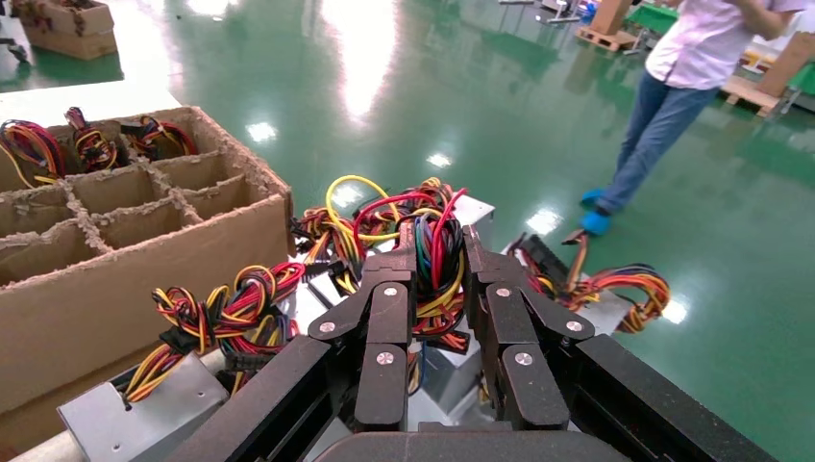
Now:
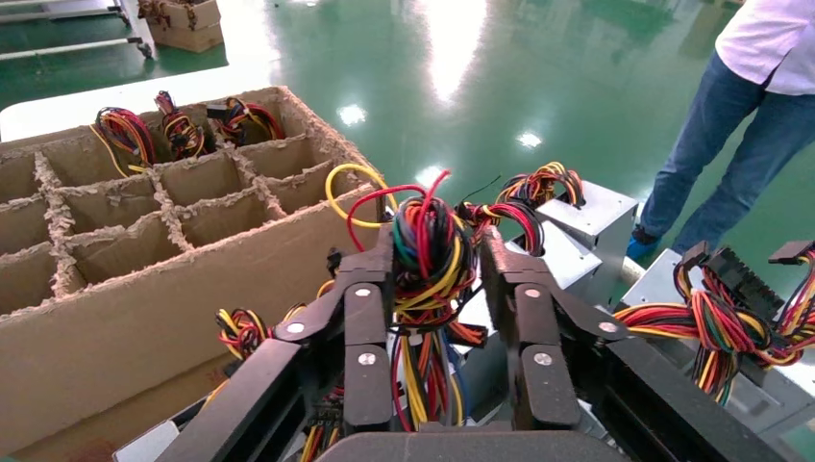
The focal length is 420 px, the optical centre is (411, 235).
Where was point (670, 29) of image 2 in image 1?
[556, 66]
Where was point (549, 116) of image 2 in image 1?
[454, 139]
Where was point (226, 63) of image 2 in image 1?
[121, 73]
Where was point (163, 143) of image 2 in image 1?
[73, 156]
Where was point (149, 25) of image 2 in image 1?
[24, 26]
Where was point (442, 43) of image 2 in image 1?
[352, 67]
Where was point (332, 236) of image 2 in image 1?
[245, 239]
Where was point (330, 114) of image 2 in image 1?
[238, 130]
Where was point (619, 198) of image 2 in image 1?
[480, 206]
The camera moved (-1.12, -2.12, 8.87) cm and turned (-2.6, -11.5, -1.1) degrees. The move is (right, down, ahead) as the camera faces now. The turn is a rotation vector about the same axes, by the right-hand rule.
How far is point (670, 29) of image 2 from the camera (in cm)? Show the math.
Match in image 1: (556, 66)
Lens distortion: small
Without the rotation = (556, 66) rotated by (2.6, 11.5, 1.1) degrees = (667, 29)
Parallax in x = 667 - 670 = -3 px, too small to triangulate
Estimated depth ≈ 410.9 cm
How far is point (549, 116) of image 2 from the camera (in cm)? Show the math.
Match in image 1: (454, 139)
Lens distortion: small
Without the rotation = (454, 139) rotated by (2.6, 11.5, 1.1) degrees = (545, 116)
Parallax in x = 545 - 549 = -4 px, too small to triangulate
Estimated depth ≈ 275.0 cm
